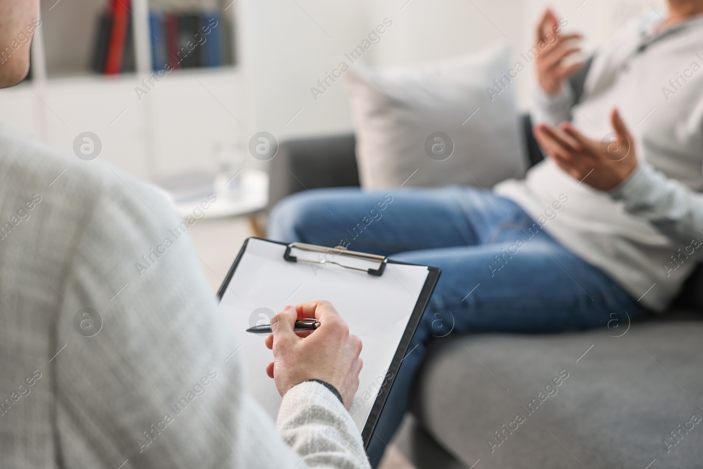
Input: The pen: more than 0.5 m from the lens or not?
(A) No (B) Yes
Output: (B)
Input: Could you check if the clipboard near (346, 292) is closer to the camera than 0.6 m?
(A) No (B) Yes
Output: (A)
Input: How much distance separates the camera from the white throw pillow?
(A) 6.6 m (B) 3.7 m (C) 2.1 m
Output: (C)
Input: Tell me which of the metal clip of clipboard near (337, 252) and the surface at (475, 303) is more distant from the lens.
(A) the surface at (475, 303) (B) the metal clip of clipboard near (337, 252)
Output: (A)
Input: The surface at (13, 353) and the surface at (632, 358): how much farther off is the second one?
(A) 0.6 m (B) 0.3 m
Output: (A)
